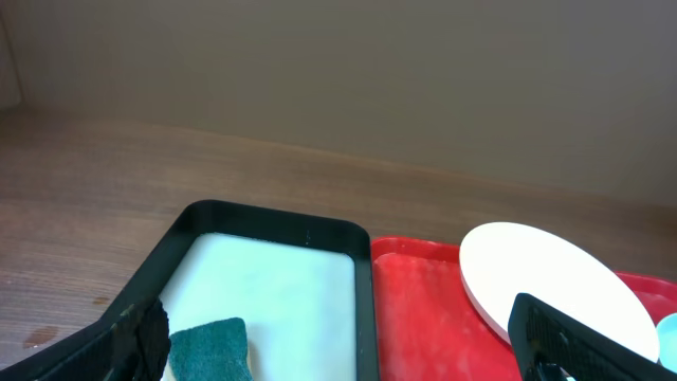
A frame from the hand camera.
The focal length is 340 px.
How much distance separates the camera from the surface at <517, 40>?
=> 52.2 centimetres
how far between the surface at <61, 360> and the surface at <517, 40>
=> 62.1 centimetres
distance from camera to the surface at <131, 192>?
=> 41.7 centimetres
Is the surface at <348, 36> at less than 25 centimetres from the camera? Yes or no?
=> no
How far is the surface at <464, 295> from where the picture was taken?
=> 35.1 centimetres
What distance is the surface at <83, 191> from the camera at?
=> 40.3 centimetres
